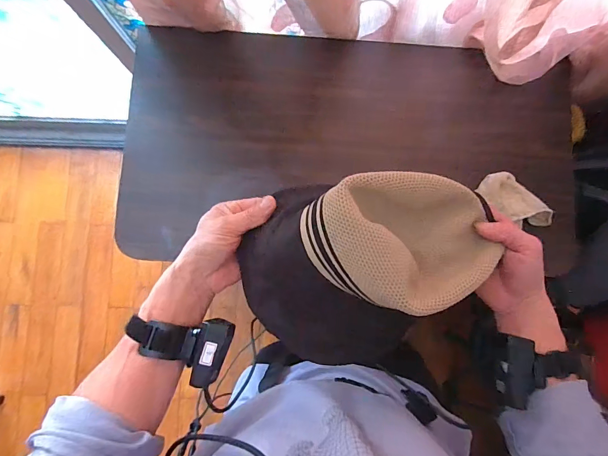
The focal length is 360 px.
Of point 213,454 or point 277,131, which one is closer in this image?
point 213,454

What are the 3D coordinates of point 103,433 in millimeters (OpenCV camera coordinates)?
(-183, 189, 352)

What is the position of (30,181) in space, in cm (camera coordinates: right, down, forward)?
(-102.5, -17.7, 146.2)

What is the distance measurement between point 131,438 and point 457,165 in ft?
2.022

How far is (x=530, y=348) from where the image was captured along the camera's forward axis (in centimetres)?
34.7

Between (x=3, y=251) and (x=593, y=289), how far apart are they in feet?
6.039

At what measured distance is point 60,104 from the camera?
1.278m

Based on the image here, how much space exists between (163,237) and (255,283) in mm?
320

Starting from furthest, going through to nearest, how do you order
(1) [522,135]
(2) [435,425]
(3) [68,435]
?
(1) [522,135]
(2) [435,425]
(3) [68,435]

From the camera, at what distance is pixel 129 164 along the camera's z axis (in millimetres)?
651

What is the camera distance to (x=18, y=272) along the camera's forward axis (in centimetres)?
143.9

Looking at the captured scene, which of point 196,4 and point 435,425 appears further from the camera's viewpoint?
point 196,4

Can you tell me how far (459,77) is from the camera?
0.657m

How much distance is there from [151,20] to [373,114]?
412 mm

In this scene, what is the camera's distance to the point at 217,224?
1.363ft

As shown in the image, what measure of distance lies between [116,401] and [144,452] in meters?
0.063

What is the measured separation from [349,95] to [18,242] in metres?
1.400

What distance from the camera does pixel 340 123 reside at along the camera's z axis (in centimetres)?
67.4

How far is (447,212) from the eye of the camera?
0.390m

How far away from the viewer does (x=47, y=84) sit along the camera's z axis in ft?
3.843

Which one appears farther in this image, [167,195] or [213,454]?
[167,195]

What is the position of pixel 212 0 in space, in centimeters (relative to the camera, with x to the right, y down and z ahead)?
(-14.0, -35.7, 58.0)

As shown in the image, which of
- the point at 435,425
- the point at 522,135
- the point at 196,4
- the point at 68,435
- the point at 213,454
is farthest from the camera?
the point at 522,135
